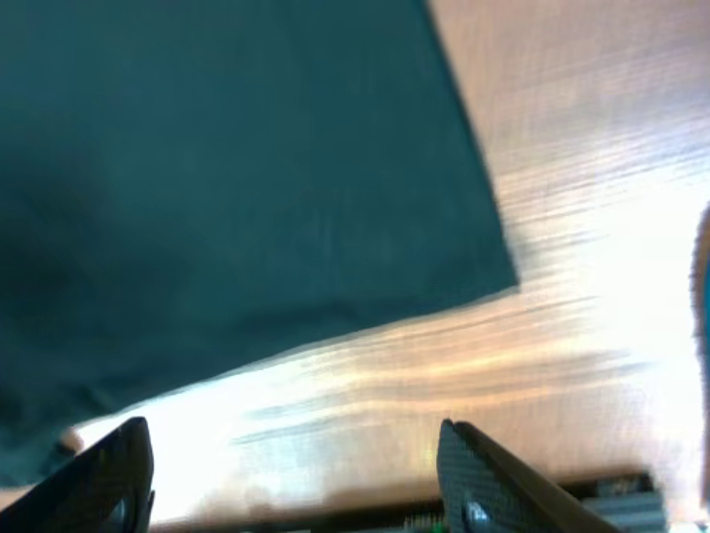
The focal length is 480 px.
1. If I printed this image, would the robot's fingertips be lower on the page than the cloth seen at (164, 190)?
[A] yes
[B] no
A
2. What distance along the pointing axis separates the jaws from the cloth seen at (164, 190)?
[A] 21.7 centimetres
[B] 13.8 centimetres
A
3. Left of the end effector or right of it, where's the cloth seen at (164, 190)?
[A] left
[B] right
A
